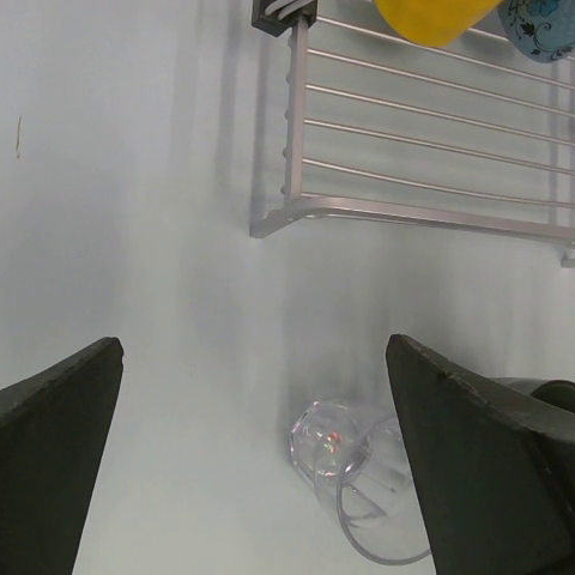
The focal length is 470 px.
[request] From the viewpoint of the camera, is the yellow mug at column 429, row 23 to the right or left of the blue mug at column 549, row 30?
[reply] left
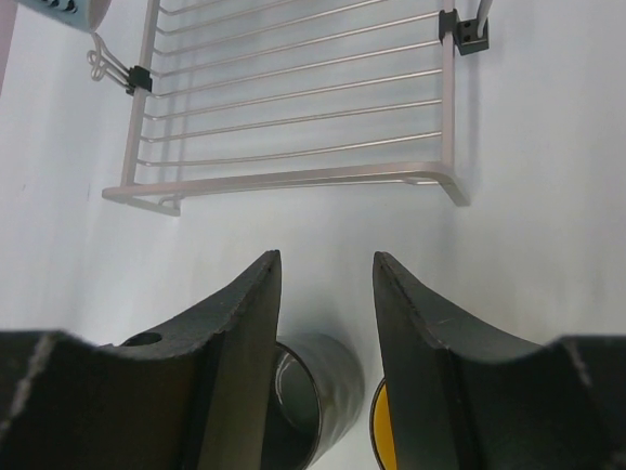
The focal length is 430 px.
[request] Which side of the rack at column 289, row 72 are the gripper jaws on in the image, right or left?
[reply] right
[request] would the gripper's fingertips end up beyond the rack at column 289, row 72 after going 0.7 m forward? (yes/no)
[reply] yes
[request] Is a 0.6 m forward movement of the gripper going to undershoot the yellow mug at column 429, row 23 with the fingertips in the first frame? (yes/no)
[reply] no
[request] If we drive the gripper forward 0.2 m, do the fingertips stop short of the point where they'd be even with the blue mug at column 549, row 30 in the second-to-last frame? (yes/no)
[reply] yes
